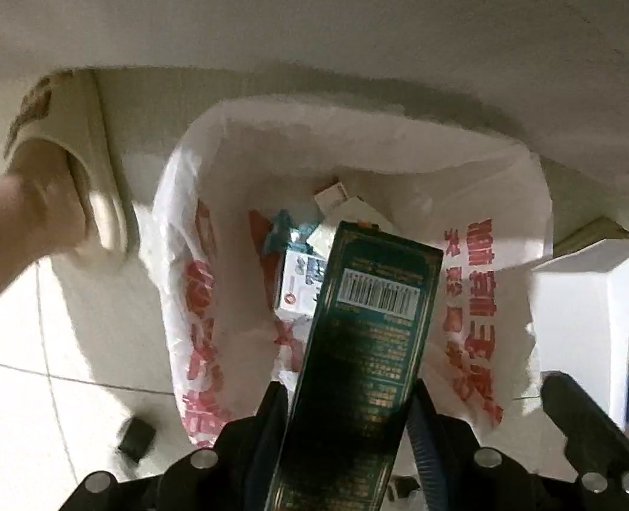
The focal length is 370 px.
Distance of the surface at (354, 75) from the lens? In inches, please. 6.3
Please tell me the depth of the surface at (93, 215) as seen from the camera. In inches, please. 12.7
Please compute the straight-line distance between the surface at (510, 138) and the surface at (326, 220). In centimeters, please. 21.3
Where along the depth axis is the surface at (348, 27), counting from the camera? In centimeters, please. 10.6
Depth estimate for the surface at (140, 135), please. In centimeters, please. 35.1
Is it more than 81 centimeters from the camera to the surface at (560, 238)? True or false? False.
